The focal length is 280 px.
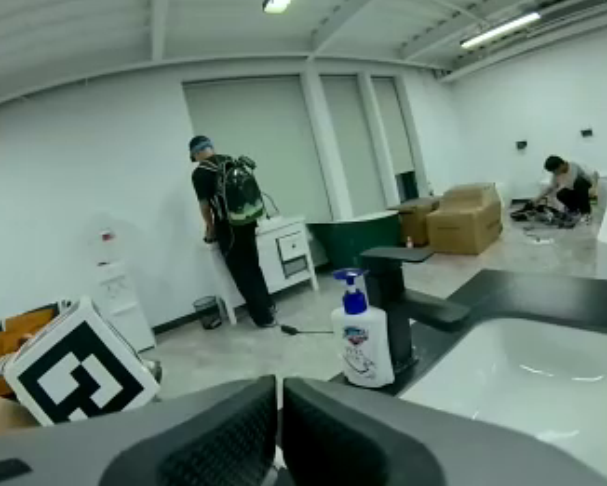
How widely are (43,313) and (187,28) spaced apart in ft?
10.621

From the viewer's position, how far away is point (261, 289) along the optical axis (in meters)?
2.513

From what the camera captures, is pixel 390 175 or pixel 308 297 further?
pixel 390 175

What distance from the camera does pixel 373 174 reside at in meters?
4.323

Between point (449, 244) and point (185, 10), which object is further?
point (449, 244)

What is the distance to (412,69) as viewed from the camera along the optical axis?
4.516m

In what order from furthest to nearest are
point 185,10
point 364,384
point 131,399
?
point 185,10, point 364,384, point 131,399

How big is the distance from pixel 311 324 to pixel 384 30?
404.6cm

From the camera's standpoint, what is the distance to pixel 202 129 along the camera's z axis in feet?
9.986

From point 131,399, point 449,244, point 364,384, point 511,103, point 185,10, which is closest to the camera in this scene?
point 131,399

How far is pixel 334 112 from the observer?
155.54 inches

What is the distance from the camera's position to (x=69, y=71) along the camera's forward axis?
2.019 meters

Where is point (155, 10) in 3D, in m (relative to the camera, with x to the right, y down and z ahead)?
(-1.160, -1.892, 1.689)

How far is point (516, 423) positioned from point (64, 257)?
3.297 meters

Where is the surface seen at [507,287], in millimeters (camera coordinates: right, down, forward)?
(461, 101, 564)

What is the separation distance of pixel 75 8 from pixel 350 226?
11.065 ft

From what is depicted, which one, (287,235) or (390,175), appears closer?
(287,235)

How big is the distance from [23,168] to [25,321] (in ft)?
4.973

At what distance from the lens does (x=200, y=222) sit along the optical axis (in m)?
2.888

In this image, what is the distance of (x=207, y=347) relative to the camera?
234.9cm

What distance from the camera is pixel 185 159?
2.790 m

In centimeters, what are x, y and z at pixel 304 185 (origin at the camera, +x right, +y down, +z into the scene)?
(1.8, -78.1, 375.7)

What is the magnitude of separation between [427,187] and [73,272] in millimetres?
5189
